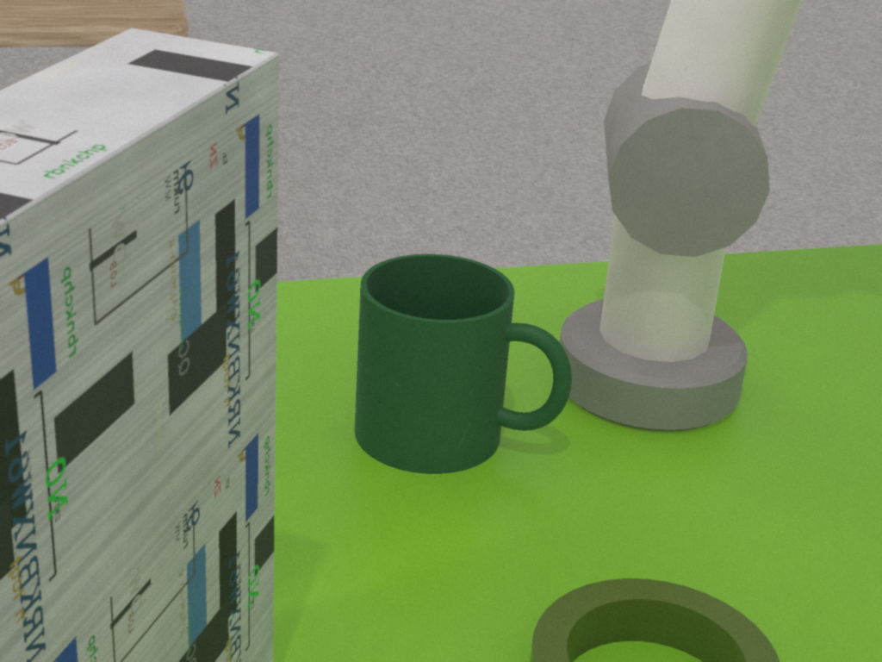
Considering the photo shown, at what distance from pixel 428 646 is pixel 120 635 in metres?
0.210

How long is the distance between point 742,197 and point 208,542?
36.9 centimetres

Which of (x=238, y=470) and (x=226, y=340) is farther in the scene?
(x=238, y=470)

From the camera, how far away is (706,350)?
32.05 inches

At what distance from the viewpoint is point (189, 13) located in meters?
3.787

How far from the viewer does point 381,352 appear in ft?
2.374

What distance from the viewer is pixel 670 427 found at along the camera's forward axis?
793mm

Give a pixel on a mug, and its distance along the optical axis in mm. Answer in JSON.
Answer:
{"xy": [442, 365], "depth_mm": 715}

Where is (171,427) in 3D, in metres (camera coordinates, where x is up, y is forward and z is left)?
(-0.030, 0.447, 0.085)

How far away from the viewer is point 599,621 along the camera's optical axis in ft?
2.050

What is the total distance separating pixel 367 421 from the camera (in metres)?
0.751

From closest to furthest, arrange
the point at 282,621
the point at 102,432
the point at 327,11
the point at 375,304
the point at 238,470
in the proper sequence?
1. the point at 102,432
2. the point at 238,470
3. the point at 282,621
4. the point at 375,304
5. the point at 327,11

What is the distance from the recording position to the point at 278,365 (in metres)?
0.838

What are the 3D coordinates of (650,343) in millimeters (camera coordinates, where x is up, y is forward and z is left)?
(-7, 795, -118)

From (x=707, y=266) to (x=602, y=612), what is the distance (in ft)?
0.770

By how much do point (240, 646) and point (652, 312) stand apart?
0.336 m

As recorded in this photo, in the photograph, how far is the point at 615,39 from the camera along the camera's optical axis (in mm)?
3831

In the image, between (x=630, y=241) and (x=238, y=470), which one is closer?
(x=238, y=470)
